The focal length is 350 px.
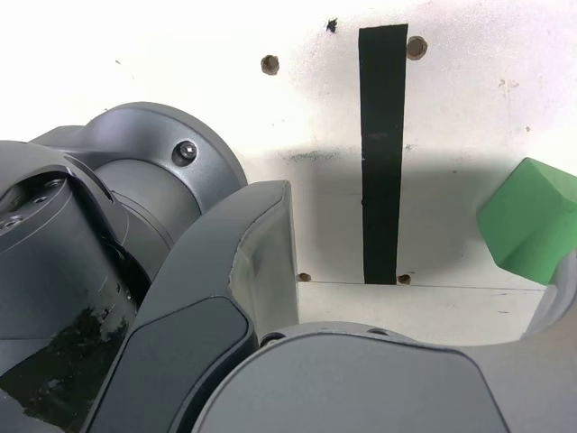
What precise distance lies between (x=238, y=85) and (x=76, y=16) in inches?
3.27

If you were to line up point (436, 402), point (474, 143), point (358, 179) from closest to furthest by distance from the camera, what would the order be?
1. point (436, 402)
2. point (474, 143)
3. point (358, 179)

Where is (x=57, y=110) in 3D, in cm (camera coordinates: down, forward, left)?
(-6.0, 19.7, 12.9)

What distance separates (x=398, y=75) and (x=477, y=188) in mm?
73

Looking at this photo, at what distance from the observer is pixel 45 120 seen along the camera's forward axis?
202 mm

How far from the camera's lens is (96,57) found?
0.17 metres

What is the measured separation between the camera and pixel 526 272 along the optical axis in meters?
0.16

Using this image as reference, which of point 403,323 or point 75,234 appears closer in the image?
point 75,234

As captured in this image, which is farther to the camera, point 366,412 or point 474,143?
point 474,143

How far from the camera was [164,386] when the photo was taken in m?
0.06

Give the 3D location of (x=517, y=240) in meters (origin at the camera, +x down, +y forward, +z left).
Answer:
(0.010, 0.152, -0.101)

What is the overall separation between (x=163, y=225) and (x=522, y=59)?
169 mm

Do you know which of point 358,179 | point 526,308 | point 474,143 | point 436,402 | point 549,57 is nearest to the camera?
point 436,402

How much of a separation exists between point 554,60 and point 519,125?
0.091 ft

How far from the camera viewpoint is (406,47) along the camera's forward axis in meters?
0.15

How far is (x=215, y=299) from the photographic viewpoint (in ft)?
0.24

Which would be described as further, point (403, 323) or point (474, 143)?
point (403, 323)

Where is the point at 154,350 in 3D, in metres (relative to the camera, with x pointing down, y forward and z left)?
(0.025, 0.066, 0.025)

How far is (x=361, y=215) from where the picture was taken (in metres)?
0.20

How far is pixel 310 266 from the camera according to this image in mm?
231

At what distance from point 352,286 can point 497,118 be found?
12.9 cm

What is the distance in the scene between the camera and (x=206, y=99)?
0.18m

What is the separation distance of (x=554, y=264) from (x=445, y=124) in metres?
0.08
